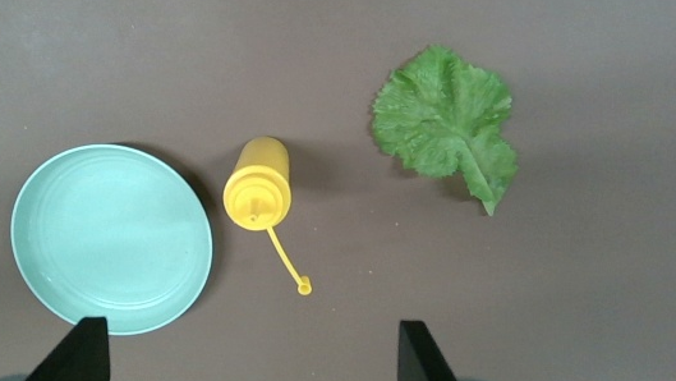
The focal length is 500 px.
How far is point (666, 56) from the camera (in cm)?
45.1
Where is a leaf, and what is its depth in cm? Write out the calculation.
Position in the image: (442, 108)
Opposite edges: (386, 84), (515, 157)
Size in pixels = sqrt((515 - 386)^2 + (157 - 84)^2) = 148 px
True size ≈ 14.1 cm
Distance = focal length * true size / size in pixels = 500 * 14.1 / 148 = 47.6 cm
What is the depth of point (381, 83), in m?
0.47
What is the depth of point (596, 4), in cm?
44.3
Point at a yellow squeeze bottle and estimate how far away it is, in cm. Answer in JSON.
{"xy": [257, 188], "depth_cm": 33.4}
